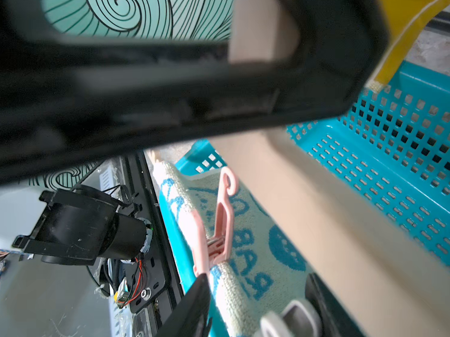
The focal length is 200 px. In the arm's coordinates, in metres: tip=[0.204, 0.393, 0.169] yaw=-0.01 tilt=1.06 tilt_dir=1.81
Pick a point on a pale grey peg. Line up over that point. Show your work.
Pale grey peg: at (287, 322)
Where the gripper would land: (313, 295)
Offset right in the image ≈ 0.020 m, after correcting for the viewing angle (in raw pixels, the point is left of the landing spot)
Offset up in the image ≈ -0.011 m
Image right, in the arm's axes = (cos(yaw), sin(yaw)) = (cos(-0.01), sin(-0.01)) = (1.000, -0.010)
Image up, in the arm's axes = (-sin(yaw), cos(yaw)) = (0.010, 1.000)
Move = offset right · image right + offset up · image up = 0.020 · (1.000, -0.010) + (-0.011) · (0.010, 1.000) = (0.020, -0.011) m
Target = tip + move = (0.204, 0.393) + (0.020, -0.011) = (0.224, 0.382) m
Length of the move = √(0.020² + (-0.011)²) = 0.023 m
Lined up to begin with (within 0.02 m)? 0.023 ≥ 0.02, so no
